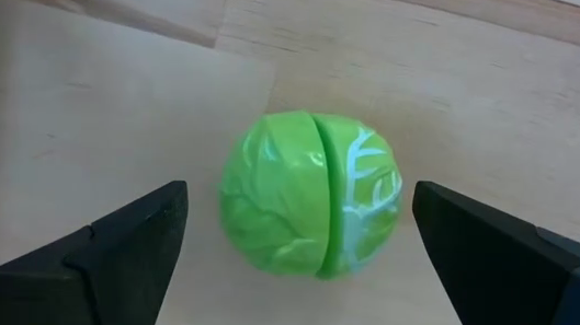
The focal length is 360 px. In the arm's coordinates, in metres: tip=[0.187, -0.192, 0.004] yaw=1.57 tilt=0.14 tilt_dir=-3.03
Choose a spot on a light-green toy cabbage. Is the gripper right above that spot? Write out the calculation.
Light-green toy cabbage: pixel (314, 195)
Going straight down, the gripper lands at: (309, 200)
Error right in the picture: about 0.000 m
Error up in the picture: about 0.007 m
Picture right, in the arm's axes = (cos(yaw), sin(yaw)) = (cos(1.57), sin(1.57)) = (0.001, 1.000)
Picture up, in the arm's axes = (-sin(yaw), cos(yaw)) = (-1.000, 0.001)
Move = error right * picture right + error up * picture up = 0.000 * (0.001, 1.000) + 0.007 * (-1.000, 0.001) = (-0.007, 0.000) m
Goal = tip + move = (0.187, -0.192) + (-0.007, 0.000) = (0.180, -0.192) m
Distance to move = sqrt((-0.007)^2 + 0.000^2) = 0.007 m
Lined up (within 0.02 m)? 0.007 < 0.02, so yes
